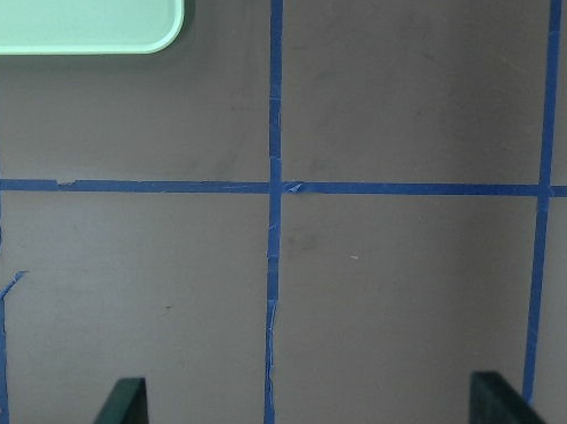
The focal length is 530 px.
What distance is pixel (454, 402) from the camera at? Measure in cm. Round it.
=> 50 cm.
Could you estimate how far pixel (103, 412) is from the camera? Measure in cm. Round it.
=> 13 cm.
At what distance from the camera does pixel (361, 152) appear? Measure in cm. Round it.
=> 46 cm.
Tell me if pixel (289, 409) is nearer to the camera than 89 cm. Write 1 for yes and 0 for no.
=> 1
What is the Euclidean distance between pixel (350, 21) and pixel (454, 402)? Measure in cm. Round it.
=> 36 cm.
